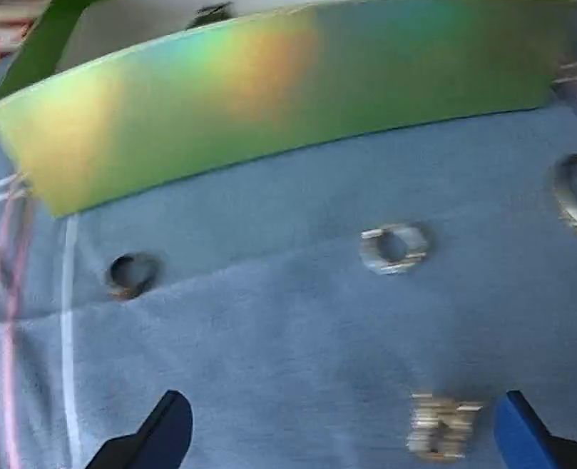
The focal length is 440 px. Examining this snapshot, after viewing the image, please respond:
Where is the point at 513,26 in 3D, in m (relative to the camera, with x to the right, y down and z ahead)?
(0.101, -0.101, 0.170)

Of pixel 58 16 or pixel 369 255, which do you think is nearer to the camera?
pixel 369 255

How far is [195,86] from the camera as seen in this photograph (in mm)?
167

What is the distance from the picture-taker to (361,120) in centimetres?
20.1

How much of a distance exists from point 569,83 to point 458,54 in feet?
0.39

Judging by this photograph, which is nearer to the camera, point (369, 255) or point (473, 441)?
point (473, 441)

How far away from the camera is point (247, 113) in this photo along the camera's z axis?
0.603 ft

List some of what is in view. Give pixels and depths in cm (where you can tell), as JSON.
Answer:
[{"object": "silver ring", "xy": [396, 250]}, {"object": "green box", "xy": [270, 96], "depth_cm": 18.0}, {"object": "dark ring", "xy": [133, 275]}]

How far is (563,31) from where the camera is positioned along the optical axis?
17.4 cm

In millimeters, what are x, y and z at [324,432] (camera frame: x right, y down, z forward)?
(10, 62, 128)

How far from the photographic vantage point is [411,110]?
0.20 m

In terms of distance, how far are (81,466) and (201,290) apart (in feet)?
0.27

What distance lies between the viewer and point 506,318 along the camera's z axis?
0.471 ft

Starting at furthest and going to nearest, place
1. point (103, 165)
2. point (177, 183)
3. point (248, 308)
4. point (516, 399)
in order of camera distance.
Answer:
point (177, 183) > point (103, 165) > point (248, 308) > point (516, 399)

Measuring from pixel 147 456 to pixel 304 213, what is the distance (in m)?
0.12

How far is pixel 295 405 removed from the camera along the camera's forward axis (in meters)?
0.14

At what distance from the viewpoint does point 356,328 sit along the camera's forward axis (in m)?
0.15

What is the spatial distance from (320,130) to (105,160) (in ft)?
0.33
